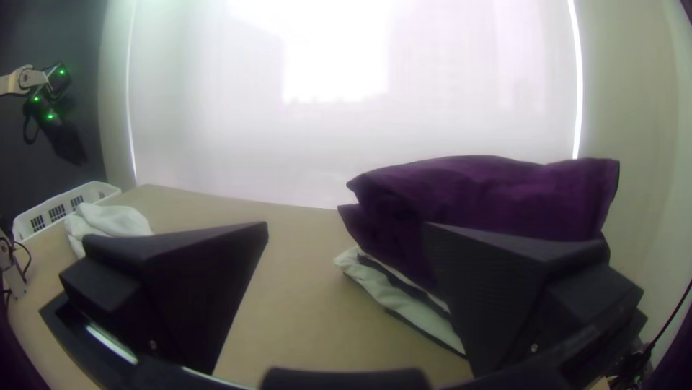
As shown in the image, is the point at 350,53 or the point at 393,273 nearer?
the point at 393,273

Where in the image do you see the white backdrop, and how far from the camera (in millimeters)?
[334,65], 639 millimeters

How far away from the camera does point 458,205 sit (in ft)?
0.728

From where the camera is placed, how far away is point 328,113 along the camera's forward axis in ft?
2.225

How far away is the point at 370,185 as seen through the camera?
0.952ft

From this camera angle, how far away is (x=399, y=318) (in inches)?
10.17

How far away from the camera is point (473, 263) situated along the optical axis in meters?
0.065

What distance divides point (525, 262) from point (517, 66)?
71.4cm

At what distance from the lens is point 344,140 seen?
2.262 feet

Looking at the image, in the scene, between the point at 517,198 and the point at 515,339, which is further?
the point at 517,198

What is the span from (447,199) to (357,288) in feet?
0.619

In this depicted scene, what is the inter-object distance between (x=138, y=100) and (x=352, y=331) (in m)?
1.293

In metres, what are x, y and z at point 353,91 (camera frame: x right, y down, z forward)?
(0.019, -0.200, 0.649)

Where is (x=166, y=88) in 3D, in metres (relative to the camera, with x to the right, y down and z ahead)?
(-0.747, -0.318, 0.789)

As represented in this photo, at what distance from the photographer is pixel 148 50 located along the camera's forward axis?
2.515ft

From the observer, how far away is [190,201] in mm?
609

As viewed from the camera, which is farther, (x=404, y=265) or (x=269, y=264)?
(x=269, y=264)

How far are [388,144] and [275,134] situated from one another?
33.6 cm
